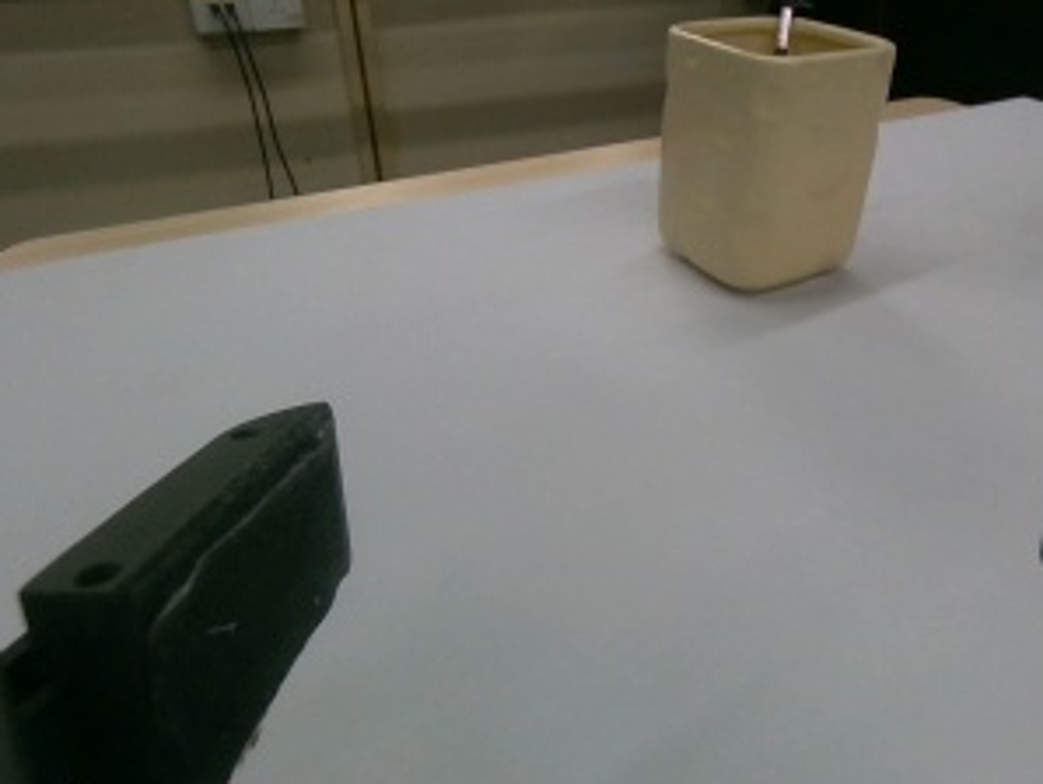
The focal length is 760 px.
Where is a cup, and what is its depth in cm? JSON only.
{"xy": [775, 148], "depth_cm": 31.8}
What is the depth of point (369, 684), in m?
0.19
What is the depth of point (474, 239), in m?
0.41
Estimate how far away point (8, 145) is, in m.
1.16
